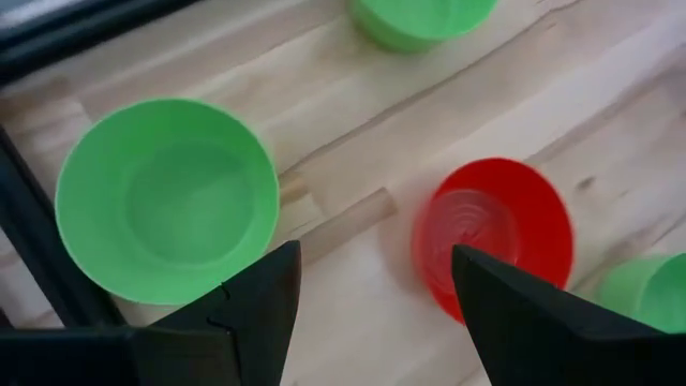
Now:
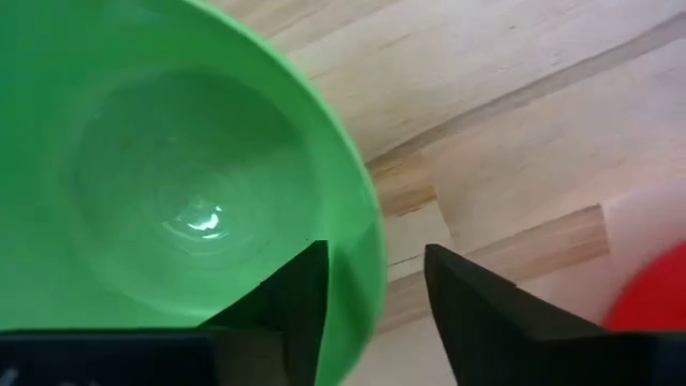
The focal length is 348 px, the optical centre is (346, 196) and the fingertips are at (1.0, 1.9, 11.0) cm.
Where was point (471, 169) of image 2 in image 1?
[323, 176]
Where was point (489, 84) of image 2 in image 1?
[323, 138]
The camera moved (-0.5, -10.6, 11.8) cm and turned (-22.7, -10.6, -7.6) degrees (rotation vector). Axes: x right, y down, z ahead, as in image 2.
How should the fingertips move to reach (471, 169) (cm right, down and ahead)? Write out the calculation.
Same point in image 1: (323, 176)
Lens distortion: small
With the camera's turn undone = (323, 176) rotated by (22.7, 10.6, 7.6) degrees = (403, 27)
Shift in y = 27 - 169 = -142 px
Pixels from centre = 27 - 196 = -169 px
Depth = (focal length · move down - pixels from centre · move ahead) / shift = (348 · (-10.6) - (-169) · 11.8) / (-142) = (-3688.8 - (-1994.2)) / (-142) = -1694.6 / (-142) = 11.9 cm
Right of the camera = (x - centre x) · depth / focal length = (471 - 346) · 11.9 / 348 = 4.3 cm
Down from the camera = (y - centre y) · depth / focal length = (169 - 196) · 11.9 / 348 = -0.9 cm
Offset = (right, down, depth) - fingertips = (4.3, -0.9, 11.9) - (1.0, 1.9, 11.0) = (3.3, -2.8, 0.9) cm
Between the fingers? no
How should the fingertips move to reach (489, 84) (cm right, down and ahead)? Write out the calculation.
Same point in image 1: (323, 138)
Lens distortion: small
With the camera's turn undone = (323, 138) rotated by (22.7, 10.6, 7.6) degrees = (410, -22)
Shift in y = -22 - 84 = -106 px
Pixels from centre = -22 - 196 = -218 px
Depth = (focal length · move down - pixels from centre · move ahead) / shift = (348 · (-10.6) - (-218) · 11.8) / (-106) = (-3688.8 - (-2572.4)) / (-106) = -1116.4 / (-106) = 10.5 cm
Right of the camera = (x - centre x) · depth / focal length = (489 - 346) · 10.5 / 348 = 4.3 cm
Down from the camera = (y - centre y) · depth / focal length = (84 - 196) · 10.5 / 348 = -3.4 cm
Offset = (right, down, depth) - fingertips = (4.3, -3.4, 10.5) - (1.0, 1.9, 11.0) = (3.3, -5.3, -0.5) cm
Between the fingers? no
